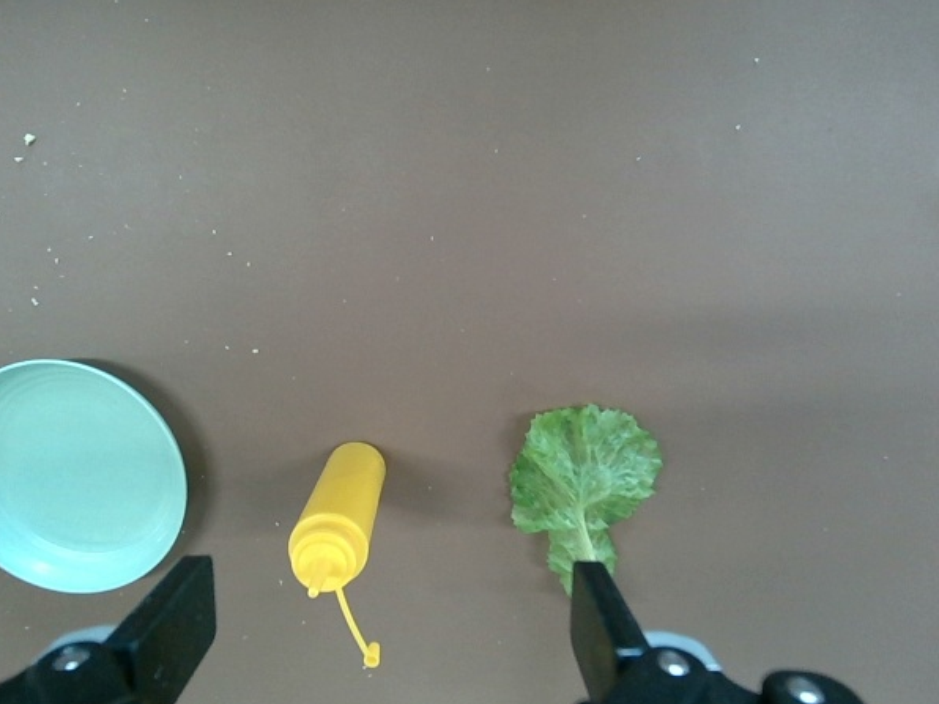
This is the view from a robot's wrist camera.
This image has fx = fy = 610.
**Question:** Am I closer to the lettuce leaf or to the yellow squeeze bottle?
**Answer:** the yellow squeeze bottle

